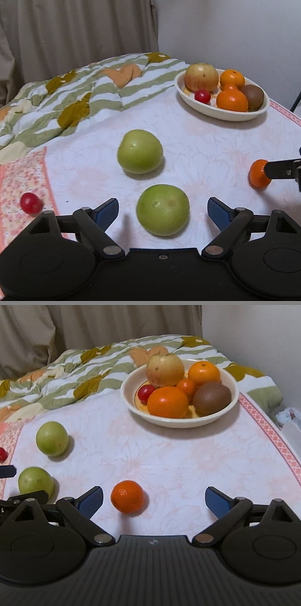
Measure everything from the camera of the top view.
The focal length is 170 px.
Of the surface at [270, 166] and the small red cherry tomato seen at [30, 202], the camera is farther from the small red cherry tomato seen at [30, 202].
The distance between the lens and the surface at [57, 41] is 93.0 cm.
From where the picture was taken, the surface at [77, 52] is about 108.0 cm away.
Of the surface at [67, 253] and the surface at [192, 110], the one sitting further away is the surface at [192, 110].
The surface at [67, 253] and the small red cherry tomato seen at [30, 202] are 17.6 cm apart.
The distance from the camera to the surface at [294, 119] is 28.0 cm.
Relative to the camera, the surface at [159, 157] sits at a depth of 20.5 cm.
